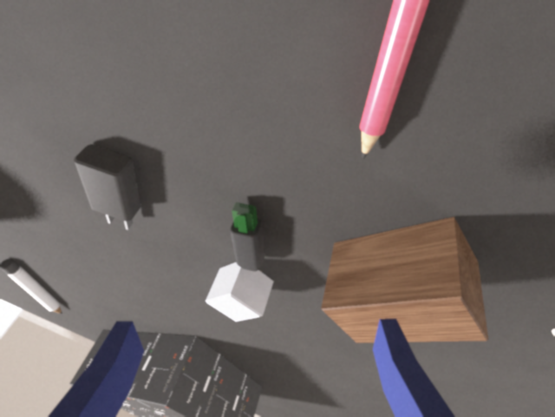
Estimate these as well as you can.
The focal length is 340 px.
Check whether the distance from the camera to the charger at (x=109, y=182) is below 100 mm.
No
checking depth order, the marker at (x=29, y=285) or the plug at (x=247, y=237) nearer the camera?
The plug
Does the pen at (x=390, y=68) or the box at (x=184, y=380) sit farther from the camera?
The box
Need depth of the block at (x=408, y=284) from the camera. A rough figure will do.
~150 mm
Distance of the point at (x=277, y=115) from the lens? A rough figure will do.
~145 mm
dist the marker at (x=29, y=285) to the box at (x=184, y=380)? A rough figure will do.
~208 mm
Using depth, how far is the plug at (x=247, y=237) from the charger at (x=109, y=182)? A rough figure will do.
~81 mm
